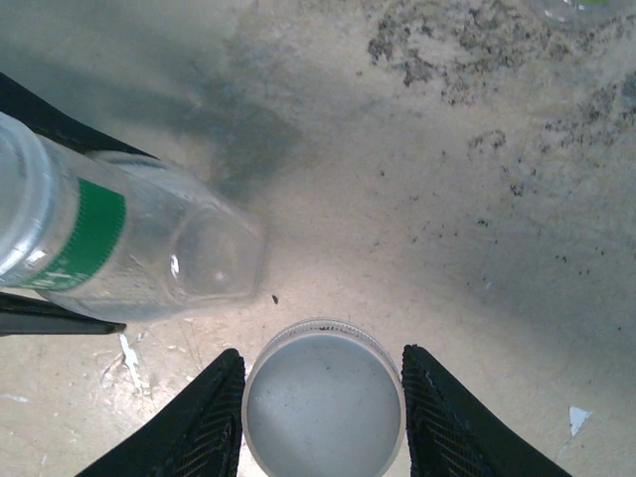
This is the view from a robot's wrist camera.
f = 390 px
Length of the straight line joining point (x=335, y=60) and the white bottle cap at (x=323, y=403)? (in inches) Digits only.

8.3

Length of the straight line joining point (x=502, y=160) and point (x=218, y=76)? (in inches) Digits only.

7.1

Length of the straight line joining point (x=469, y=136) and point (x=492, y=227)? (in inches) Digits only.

2.1

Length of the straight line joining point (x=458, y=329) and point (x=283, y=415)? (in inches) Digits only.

5.6

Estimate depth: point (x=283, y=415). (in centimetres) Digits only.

9.0

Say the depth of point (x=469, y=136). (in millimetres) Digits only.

222

